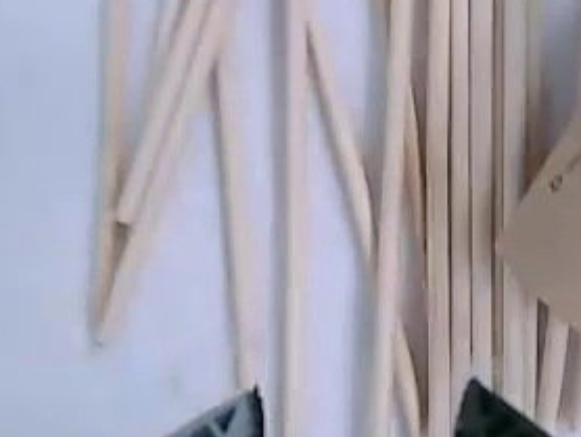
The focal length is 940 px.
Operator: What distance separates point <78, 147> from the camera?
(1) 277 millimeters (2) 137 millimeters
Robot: 1
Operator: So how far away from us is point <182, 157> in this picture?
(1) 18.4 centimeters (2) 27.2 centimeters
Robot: 2
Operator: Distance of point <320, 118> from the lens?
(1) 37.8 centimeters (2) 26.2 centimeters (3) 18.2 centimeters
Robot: 2
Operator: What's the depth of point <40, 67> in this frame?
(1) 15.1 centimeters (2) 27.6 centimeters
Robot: 2
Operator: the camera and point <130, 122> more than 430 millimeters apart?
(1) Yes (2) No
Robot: 2
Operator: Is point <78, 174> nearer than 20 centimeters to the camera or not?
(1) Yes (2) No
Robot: 2
